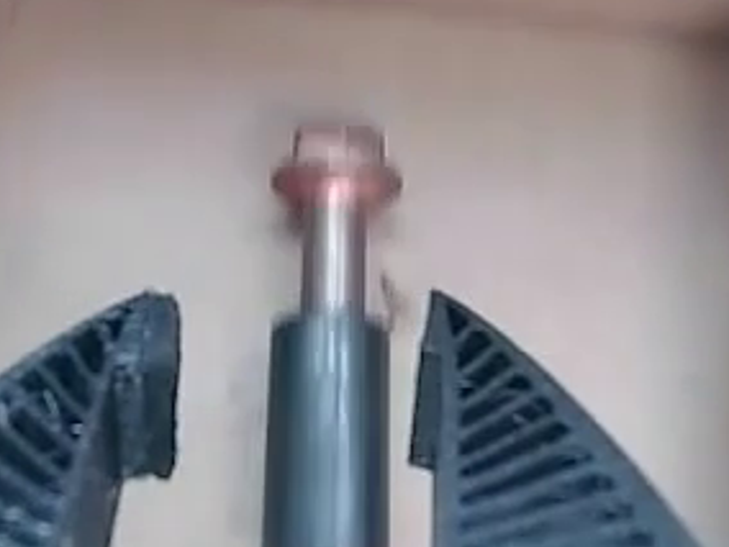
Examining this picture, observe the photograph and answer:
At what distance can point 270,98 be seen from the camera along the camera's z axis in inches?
8.30

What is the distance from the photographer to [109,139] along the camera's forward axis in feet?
0.675

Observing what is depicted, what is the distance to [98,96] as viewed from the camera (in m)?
0.209

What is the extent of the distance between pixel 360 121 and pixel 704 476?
79mm

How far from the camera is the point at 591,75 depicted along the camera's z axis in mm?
214

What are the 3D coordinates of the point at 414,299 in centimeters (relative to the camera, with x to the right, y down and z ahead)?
(0.8, 0.4, 20.0)

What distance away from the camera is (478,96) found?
212 millimetres

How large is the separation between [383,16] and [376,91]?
17 mm

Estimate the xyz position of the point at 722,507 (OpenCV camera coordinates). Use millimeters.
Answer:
(53, 34, 189)

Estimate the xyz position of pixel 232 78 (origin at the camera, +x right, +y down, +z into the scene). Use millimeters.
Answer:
(-24, -36, 212)

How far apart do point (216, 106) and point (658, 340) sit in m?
0.084

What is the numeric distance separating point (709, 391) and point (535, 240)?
0.116 feet

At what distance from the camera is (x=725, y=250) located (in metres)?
0.203

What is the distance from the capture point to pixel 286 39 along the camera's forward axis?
0.216 meters

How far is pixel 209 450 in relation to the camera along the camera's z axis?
192 mm

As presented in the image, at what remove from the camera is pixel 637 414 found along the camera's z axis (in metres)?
0.193
